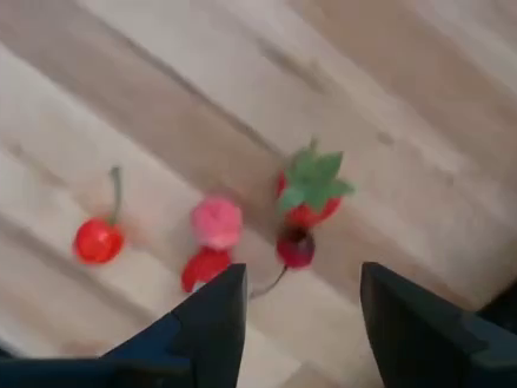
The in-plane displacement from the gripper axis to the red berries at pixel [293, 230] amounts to 0.001 m to the right and 0.028 m down.
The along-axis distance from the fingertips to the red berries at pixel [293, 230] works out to 0.099 m.
